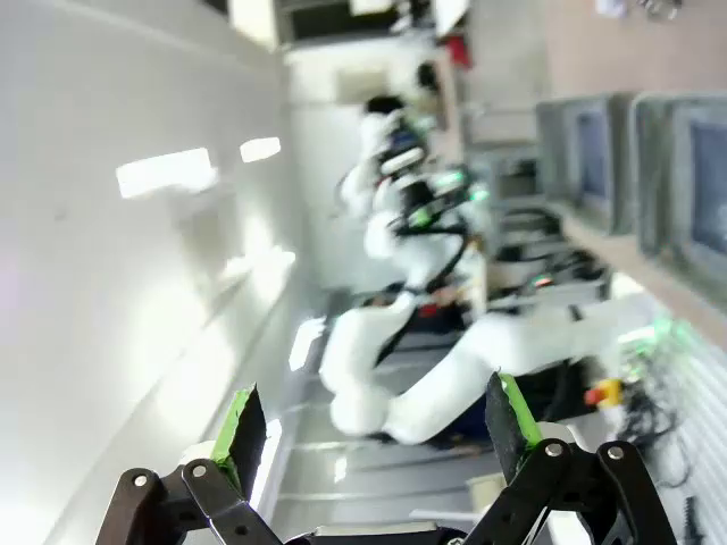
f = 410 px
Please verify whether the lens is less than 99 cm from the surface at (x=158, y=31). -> no
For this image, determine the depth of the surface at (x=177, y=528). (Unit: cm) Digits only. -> 10
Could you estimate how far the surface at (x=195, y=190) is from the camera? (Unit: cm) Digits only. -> 284
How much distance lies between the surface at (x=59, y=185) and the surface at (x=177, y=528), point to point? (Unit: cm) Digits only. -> 198
